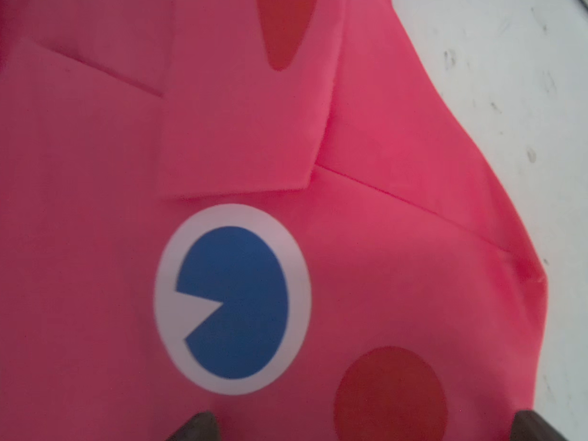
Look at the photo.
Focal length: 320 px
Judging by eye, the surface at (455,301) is 93 millimetres from the camera.
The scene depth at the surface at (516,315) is 92 millimetres.
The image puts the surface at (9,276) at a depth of 116 millimetres.
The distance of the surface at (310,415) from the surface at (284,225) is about 56 millimetres.
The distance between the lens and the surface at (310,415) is 98 millimetres.
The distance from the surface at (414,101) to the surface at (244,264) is 77 millimetres.
